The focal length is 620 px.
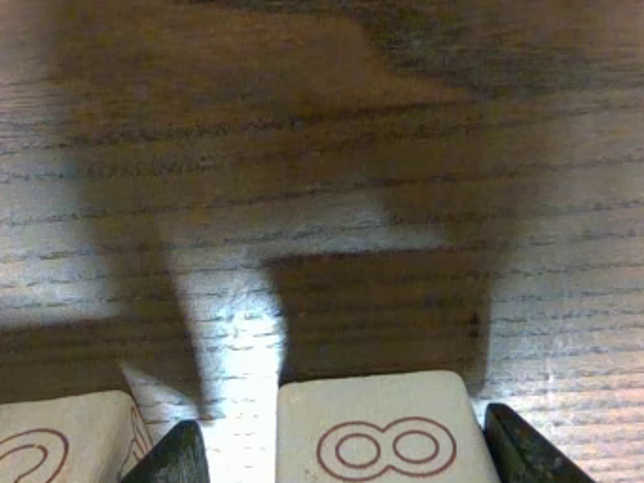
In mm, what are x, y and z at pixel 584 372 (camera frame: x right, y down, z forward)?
(43, 22, 100)

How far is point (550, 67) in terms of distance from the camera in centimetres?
7.8

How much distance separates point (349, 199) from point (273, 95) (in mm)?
18

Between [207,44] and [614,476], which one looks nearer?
[207,44]

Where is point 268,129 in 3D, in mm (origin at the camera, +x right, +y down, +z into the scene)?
(-7, -15, 81)

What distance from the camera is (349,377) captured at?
0.099 meters

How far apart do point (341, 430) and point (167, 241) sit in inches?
1.45

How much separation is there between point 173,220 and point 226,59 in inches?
0.93

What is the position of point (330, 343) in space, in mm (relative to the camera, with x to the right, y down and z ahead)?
(1, 16, 96)

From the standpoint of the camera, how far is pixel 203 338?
95mm

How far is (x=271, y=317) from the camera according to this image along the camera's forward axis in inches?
3.69

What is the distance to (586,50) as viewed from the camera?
0.254 feet

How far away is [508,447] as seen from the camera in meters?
0.081

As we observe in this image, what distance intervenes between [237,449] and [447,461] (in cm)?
4.0

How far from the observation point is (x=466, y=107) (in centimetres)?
8.0

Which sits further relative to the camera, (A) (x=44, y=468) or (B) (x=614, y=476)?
(B) (x=614, y=476)

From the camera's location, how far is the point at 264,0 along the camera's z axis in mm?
74

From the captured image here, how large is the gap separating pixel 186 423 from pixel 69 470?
0.017 meters

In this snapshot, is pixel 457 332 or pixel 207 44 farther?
pixel 457 332

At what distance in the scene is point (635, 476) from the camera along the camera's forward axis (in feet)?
0.367

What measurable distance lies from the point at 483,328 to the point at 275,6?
0.057 m
